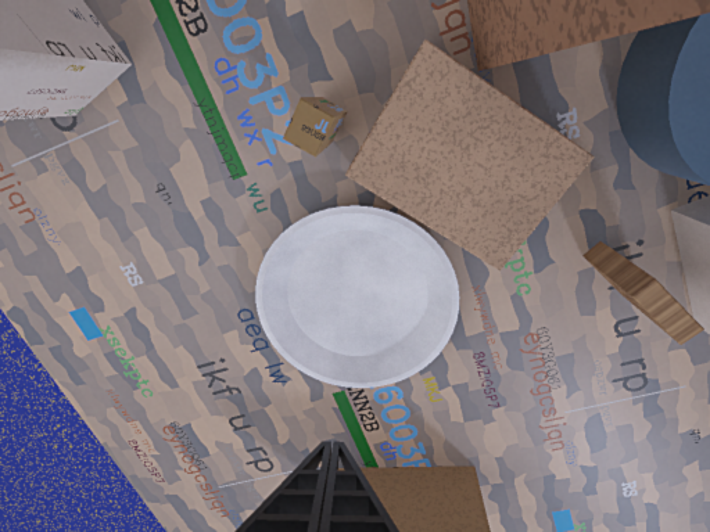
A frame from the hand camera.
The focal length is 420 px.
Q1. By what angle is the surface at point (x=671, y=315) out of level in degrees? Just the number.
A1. 0

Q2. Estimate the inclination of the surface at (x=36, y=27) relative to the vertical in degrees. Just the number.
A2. 0

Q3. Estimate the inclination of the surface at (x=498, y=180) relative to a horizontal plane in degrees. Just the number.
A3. 0

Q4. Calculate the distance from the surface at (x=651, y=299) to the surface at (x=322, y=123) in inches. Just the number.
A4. 8

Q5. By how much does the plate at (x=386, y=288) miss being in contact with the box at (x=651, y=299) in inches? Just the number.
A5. 3

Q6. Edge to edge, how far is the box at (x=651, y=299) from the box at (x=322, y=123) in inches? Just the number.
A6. 7

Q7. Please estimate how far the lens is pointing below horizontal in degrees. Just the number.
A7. 67

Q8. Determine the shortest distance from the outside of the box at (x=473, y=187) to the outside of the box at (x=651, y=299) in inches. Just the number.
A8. 2

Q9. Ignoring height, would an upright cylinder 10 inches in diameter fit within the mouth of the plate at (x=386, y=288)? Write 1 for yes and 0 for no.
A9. 0

